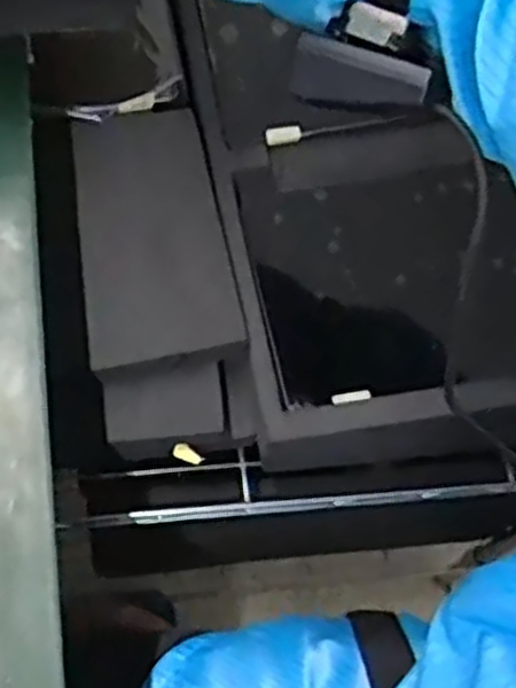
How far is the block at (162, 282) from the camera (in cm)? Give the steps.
Edge pixels: (128, 115), (167, 454)
Real size ≈ 23.3 cm
Size in the image = √((167 − 128)² + (454 − 115)²) = 341 px
Focal length ≈ 890 px
Distance = focal length × real size / size in the image = 890 × 23.3 / 341 = 60.8 cm
